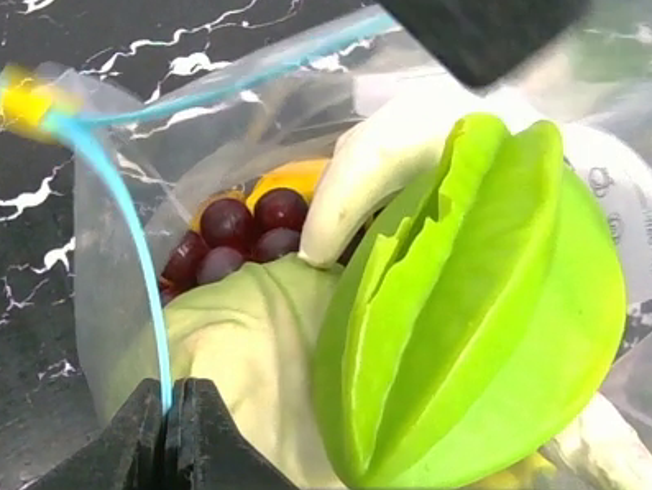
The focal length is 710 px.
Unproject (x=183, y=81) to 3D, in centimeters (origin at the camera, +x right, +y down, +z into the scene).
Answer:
(-7.6, -8.6, 37.7)

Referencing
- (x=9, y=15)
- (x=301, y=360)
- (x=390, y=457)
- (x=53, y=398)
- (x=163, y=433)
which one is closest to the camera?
(x=163, y=433)

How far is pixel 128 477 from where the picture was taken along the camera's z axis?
8.7 cm

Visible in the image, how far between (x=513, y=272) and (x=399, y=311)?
22 mm

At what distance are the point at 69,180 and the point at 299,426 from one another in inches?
9.25

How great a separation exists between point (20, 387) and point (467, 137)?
0.253 meters

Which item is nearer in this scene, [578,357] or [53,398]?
[578,357]

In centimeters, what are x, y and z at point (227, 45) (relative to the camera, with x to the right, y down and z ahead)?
(-5.3, -10.6, 38.7)

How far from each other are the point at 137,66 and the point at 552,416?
299mm

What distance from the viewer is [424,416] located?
13.5 cm

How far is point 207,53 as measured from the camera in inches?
15.10

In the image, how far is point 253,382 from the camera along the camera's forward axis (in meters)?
0.166

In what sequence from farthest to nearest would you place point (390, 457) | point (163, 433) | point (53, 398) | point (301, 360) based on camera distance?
point (53, 398), point (301, 360), point (390, 457), point (163, 433)

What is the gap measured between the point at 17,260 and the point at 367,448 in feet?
0.833

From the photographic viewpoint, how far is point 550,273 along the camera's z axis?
0.146 m

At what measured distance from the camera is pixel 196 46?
0.383m

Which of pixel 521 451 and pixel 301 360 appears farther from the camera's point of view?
pixel 301 360

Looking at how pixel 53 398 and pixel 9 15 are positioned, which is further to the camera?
pixel 9 15

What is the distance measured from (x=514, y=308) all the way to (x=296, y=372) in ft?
0.180

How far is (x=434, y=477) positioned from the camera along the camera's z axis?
0.456 ft

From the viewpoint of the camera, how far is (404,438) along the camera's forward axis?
0.136m

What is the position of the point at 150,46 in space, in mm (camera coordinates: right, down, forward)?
(-94, -105, 379)

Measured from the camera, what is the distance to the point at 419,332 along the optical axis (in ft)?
0.476
